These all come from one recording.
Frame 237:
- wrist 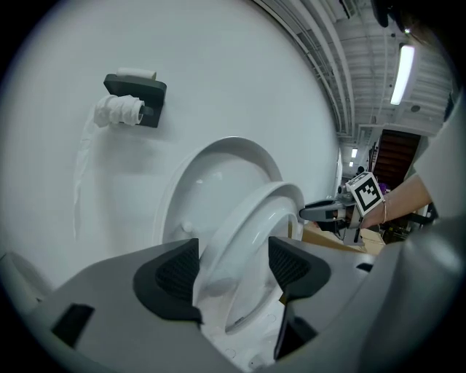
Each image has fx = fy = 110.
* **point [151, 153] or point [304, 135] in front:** Point [151, 153]
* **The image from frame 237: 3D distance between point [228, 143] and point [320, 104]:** 182.9 cm
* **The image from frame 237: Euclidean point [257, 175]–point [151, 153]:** 31.4 cm
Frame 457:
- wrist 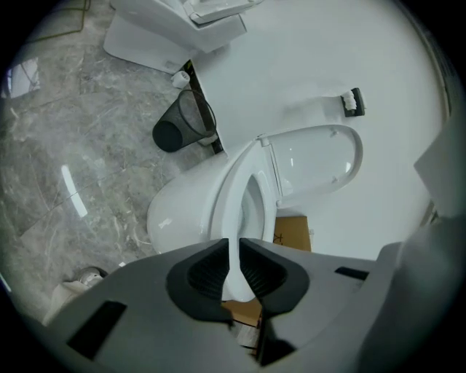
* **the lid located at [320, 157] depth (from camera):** 45.5 cm
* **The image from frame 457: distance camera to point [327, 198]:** 72.1 cm
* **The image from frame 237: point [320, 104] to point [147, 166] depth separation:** 78.7 cm
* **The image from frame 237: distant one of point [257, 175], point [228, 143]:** Point [257, 175]
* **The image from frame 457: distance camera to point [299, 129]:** 40.7 cm
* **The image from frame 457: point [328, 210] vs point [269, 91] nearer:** Point [269, 91]
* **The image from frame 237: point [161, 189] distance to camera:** 31.2 cm
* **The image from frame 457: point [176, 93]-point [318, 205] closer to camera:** Point [176, 93]
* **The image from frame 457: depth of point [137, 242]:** 35.2 cm
